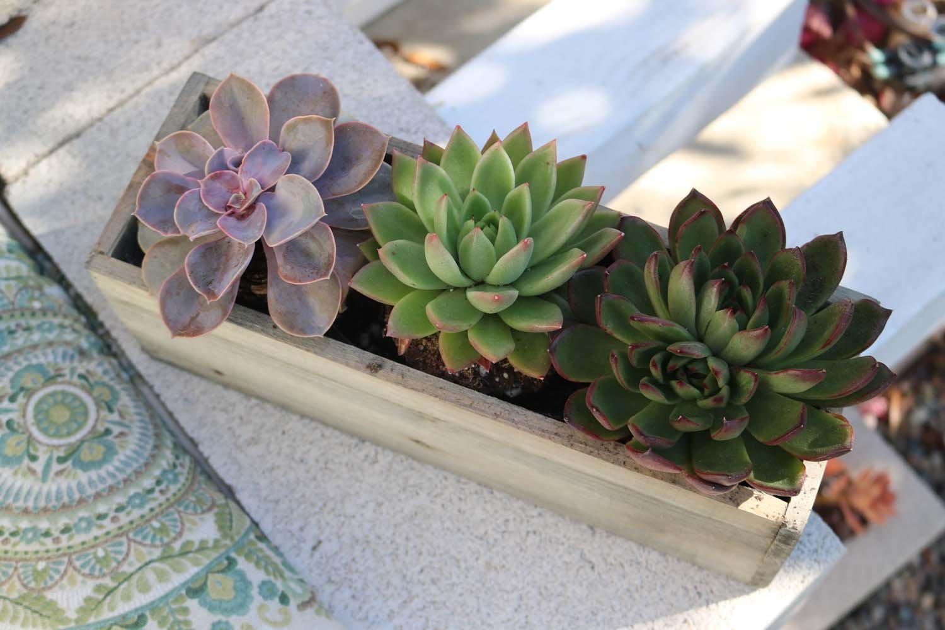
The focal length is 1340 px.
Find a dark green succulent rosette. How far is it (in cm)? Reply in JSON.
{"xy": [720, 348], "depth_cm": 68.4}
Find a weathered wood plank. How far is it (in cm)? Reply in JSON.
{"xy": [455, 421], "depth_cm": 75.2}
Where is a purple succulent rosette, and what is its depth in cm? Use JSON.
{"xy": [259, 206], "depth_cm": 70.5}
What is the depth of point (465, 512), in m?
0.868
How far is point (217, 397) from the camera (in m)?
0.903
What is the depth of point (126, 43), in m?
1.017
